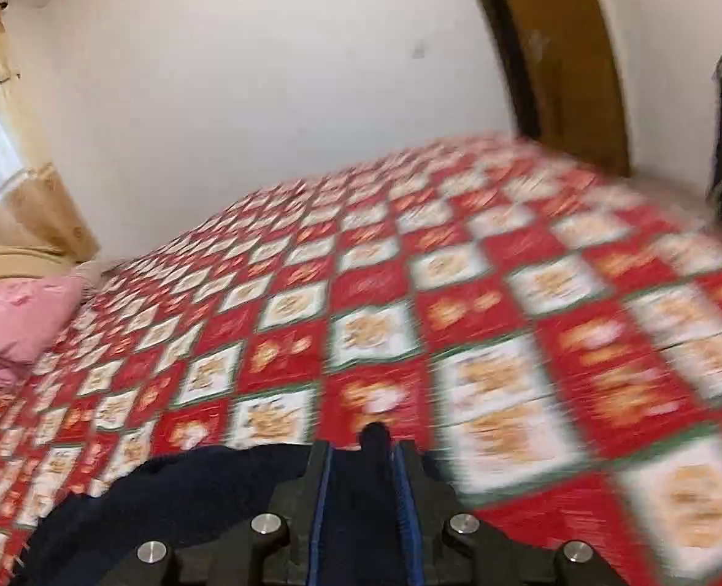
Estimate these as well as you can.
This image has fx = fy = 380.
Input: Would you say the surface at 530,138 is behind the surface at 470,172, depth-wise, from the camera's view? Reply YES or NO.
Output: YES
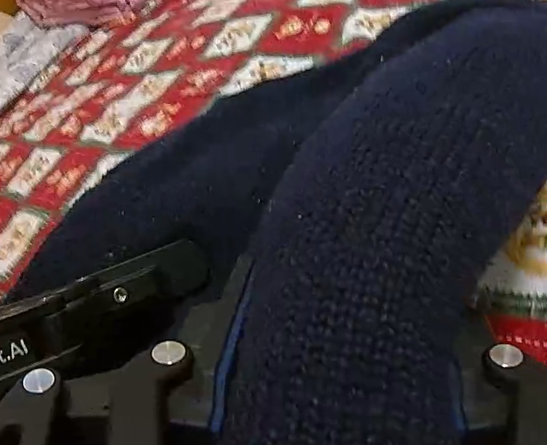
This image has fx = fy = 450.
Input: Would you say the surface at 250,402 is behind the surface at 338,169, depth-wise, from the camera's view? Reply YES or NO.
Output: NO
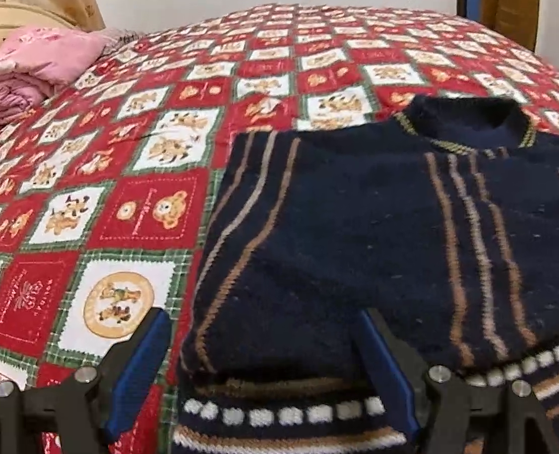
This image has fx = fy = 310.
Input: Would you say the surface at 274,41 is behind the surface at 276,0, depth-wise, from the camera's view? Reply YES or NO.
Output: NO
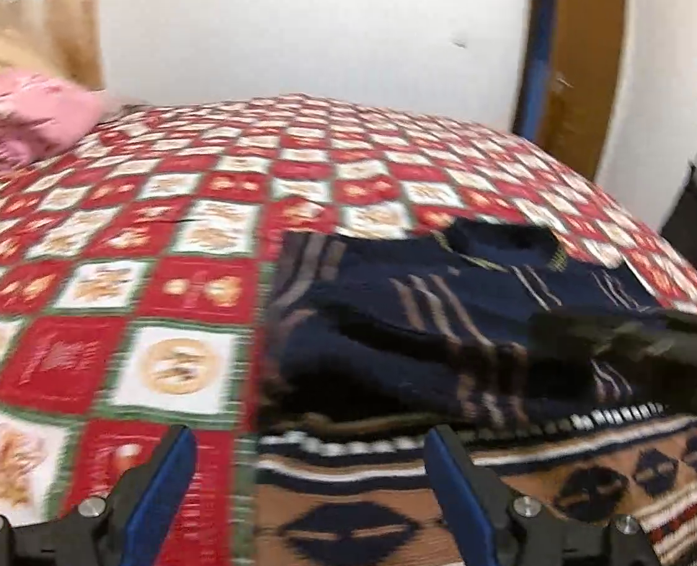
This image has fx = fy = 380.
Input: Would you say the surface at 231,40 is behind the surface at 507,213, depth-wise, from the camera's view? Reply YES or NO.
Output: YES
